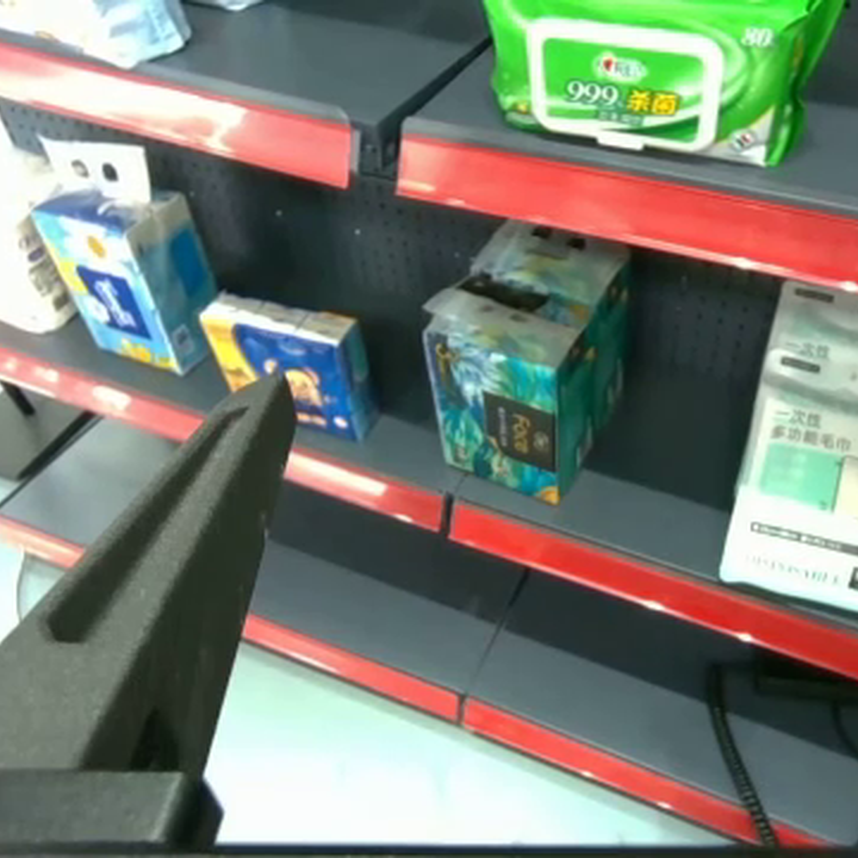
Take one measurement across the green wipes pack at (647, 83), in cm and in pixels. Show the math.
Physical size ≈ 18.1 cm
Opposite edges: (494, 83), (804, 83)
Size in pixels = 804 - 494 = 310 px
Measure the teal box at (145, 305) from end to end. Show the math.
Physical size ≈ 18.6 cm
Opposite edges: (104, 196), (170, 370)
Size in pixels = √((170 - 104)² + (370 - 196)²) = 186 px
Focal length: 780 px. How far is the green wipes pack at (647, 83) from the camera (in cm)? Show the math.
Distance = focal length × physical size / size in pixels = 780 × 18.1 / 310 = 45.5 cm
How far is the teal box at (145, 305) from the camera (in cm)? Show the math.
Distance = focal length × physical size / size in pixels = 780 × 18.6 / 186 = 78.0 cm
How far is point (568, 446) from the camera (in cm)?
72.9
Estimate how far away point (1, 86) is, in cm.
58.2
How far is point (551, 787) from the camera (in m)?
0.984
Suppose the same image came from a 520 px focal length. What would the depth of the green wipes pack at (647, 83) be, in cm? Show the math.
Distance = focal length × physical size / size in pixels = 520 × 18.1 / 310 = 30.4 cm
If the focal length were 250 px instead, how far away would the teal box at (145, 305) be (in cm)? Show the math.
Distance = focal length × physical size / size in pixels = 250 × 18.6 / 186 = 25.0 cm
